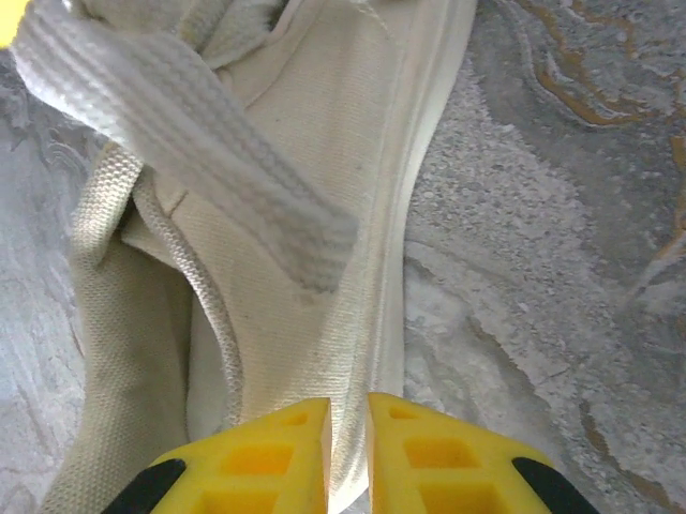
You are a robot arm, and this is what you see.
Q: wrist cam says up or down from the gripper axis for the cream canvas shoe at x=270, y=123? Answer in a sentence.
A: To line up on the cream canvas shoe at x=270, y=123, the camera view shows the gripper should go up.
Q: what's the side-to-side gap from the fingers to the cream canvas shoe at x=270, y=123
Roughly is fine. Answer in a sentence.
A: The left/right gap between the gripper fingers and the cream canvas shoe at x=270, y=123 measures 29mm to the left.
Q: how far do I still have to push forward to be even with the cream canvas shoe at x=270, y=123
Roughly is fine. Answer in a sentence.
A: The cream canvas shoe at x=270, y=123 lies ahead of the gripper tips, along the gripper axis, by 96mm.
